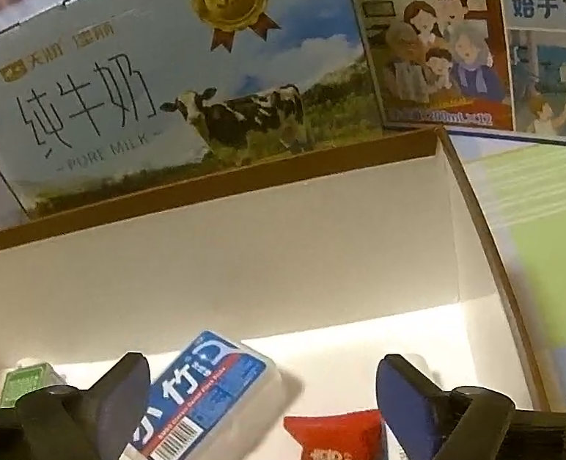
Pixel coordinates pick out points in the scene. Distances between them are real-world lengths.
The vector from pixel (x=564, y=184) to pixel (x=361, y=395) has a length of 20.4 cm.
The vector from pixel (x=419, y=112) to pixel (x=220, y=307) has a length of 23.0 cm.
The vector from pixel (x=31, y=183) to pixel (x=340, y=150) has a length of 24.8 cm.
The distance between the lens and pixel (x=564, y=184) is 34.1 cm.
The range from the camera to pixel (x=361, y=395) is 27.2 cm.
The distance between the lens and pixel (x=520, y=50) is 33.8 cm.
